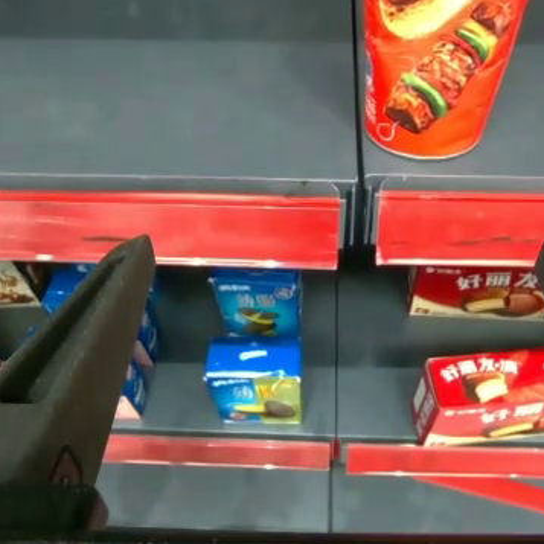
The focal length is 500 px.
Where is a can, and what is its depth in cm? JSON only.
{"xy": [439, 35], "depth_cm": 21.5}
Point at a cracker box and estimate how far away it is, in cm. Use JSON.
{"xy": [500, 393], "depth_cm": 50.1}
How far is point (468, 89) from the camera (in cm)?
23.4
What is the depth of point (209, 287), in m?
0.699
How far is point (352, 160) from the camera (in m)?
0.266
